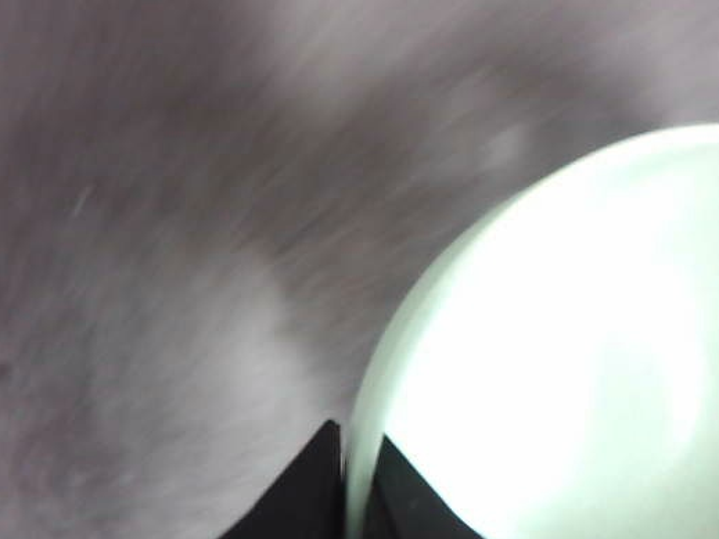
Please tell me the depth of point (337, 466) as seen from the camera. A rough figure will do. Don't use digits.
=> ten centimetres
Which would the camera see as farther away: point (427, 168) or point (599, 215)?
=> point (427, 168)
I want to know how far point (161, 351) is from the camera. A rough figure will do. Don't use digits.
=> eighteen centimetres
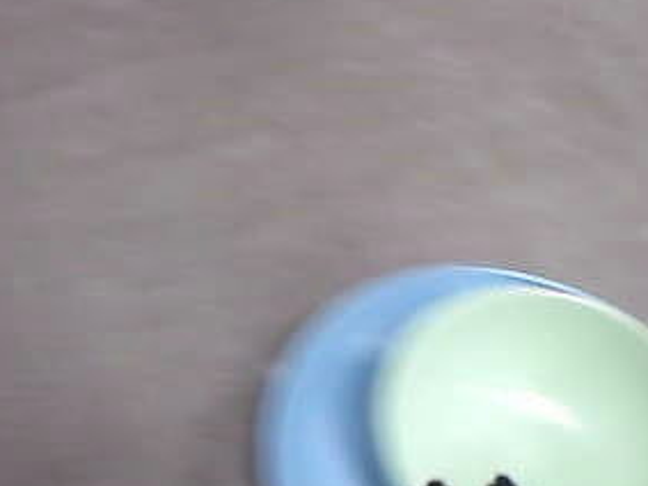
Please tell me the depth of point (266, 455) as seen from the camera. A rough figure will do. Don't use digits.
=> forty-three centimetres
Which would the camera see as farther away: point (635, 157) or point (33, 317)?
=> point (635, 157)
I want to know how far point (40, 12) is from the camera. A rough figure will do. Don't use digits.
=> sixty centimetres
